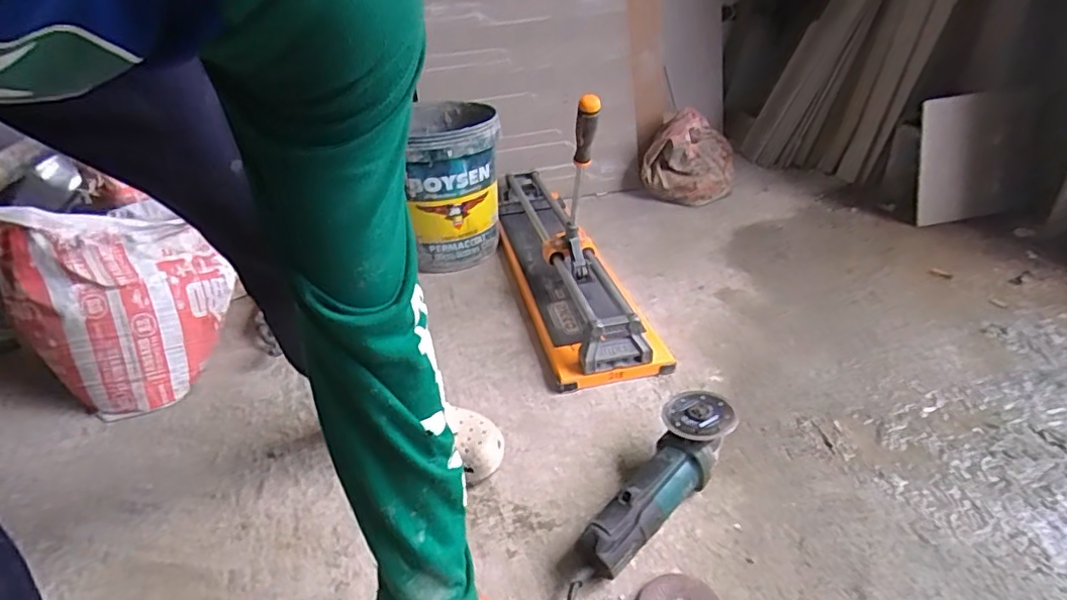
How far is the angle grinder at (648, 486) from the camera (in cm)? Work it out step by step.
Edges: (717, 394), (601, 576)
Actual size ~ 28.0 cm
Size in pixels = sqrt((717 - 601)**2 + (576 - 394)**2) = 216 px
Focal length ~ 600 px
Depth = focal length * actual size / size in pixels = 600 * 28.0 / 216 = 77.8 cm
